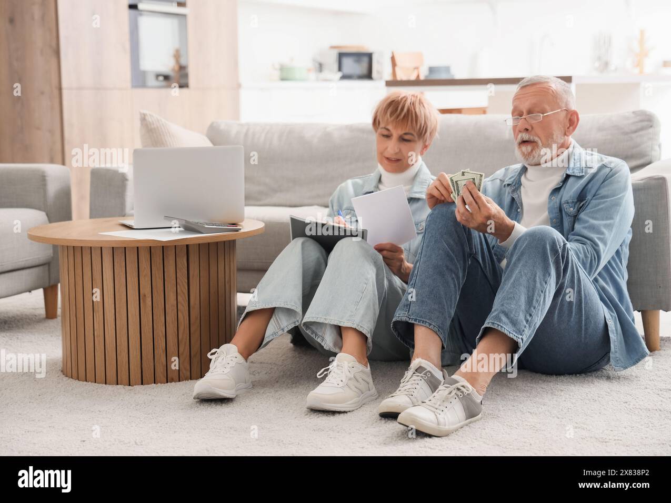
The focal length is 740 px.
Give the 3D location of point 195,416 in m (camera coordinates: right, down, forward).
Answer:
(-0.32, 0.38, 1.72)

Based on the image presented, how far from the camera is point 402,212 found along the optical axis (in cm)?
189

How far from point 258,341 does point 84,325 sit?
18.5 inches

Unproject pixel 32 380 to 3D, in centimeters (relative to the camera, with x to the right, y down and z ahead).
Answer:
(-83, 35, 204)

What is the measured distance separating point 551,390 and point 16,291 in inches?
74.2

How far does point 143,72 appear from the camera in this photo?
15.7ft

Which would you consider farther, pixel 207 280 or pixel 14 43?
pixel 14 43

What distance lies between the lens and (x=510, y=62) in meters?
6.55

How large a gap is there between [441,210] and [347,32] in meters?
5.63

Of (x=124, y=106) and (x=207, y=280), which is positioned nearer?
(x=207, y=280)

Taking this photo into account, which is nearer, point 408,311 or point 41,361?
point 408,311

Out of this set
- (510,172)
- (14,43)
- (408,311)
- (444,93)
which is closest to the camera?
(408,311)

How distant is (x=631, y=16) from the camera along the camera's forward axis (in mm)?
6029

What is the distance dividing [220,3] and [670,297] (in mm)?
4007

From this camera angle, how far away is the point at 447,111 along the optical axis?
5256 millimetres

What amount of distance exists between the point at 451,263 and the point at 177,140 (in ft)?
5.36

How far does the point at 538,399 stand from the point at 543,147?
0.65 metres

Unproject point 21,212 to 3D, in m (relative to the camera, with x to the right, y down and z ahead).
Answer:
(-1.16, -0.14, 2.74)

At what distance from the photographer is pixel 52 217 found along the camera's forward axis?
2882 millimetres

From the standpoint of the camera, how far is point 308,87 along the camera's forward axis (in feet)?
20.2

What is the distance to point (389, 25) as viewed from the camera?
6990mm

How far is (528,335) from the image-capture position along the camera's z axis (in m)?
1.62

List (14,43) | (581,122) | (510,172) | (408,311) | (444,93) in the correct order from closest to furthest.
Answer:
(408,311), (510,172), (581,122), (14,43), (444,93)
